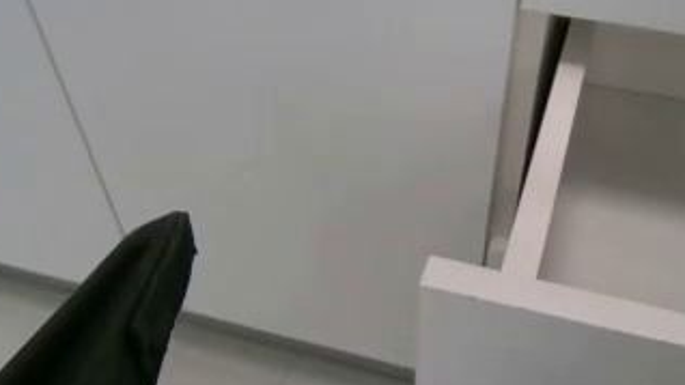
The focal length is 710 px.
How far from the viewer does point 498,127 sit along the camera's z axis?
0.505 meters

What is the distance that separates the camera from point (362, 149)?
0.563 m

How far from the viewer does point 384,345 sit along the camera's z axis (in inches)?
27.75

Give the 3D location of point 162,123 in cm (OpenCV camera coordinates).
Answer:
(-15.2, -5.7, 62.5)

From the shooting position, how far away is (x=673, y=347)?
26.5 cm

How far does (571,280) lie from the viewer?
1.640 ft

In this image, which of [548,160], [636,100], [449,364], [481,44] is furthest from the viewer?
[636,100]

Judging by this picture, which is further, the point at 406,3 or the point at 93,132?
the point at 93,132

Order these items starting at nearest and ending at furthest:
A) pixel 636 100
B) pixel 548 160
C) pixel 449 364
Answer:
1. pixel 449 364
2. pixel 548 160
3. pixel 636 100

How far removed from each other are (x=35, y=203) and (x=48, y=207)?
0.015 metres

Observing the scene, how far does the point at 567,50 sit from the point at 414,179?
0.155 meters

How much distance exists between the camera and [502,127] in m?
0.507

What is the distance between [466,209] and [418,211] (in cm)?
4.2

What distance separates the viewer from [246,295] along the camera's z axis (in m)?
0.735

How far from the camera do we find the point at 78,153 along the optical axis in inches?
27.15

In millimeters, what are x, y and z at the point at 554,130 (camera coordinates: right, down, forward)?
(129, -38, 420)

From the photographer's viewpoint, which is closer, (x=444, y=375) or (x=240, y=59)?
(x=444, y=375)

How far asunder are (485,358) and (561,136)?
167 mm

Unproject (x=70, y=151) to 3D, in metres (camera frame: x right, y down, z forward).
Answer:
(-0.254, -0.036, 0.691)

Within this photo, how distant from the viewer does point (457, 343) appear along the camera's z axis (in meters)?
0.309

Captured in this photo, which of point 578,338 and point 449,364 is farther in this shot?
point 449,364

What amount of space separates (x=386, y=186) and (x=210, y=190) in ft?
0.571

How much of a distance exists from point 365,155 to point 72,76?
264mm
